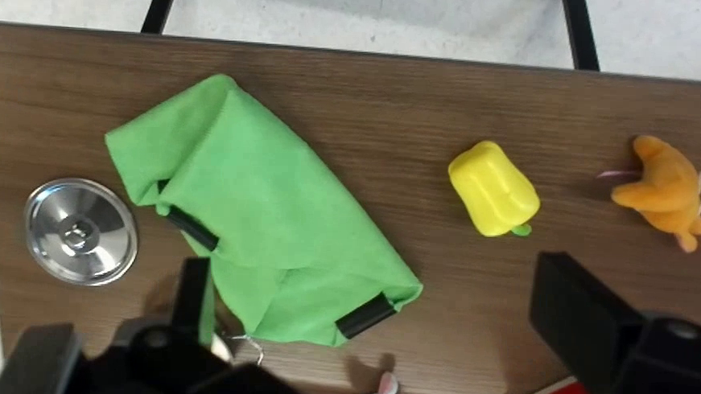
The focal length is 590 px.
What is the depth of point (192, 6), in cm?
111.6
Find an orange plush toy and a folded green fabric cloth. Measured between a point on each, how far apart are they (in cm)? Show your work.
Orange plush toy: at (665, 190), depth ≈ 38.3 cm
Folded green fabric cloth: at (276, 219), depth ≈ 44.5 cm
Offset across the image ≈ 25.3 cm
Depth offset = 44.5 - 38.3 = 6.2 cm
Distance = sqrt(offset across the image^2 + depth offset^2) = sqrt(25.3^2 + 6.2^2) = 26.0 cm
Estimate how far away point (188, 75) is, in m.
0.435
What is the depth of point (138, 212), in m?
0.470
